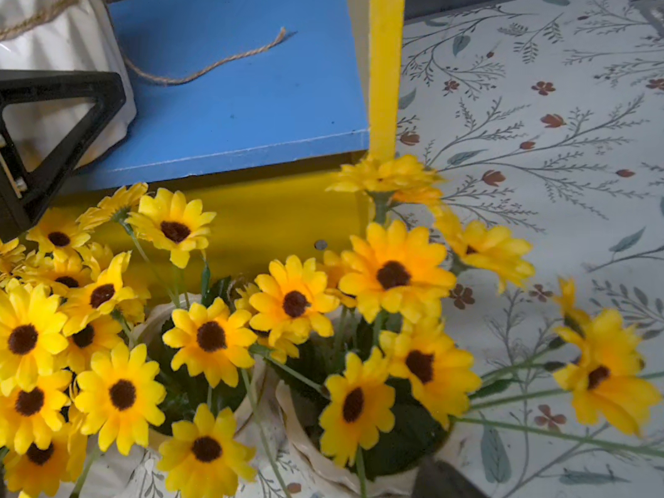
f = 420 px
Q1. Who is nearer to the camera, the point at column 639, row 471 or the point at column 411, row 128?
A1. The point at column 639, row 471

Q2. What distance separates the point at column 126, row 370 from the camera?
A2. 16 centimeters

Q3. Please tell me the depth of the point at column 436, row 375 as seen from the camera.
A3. 17 centimeters

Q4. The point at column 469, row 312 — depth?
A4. 32 centimeters

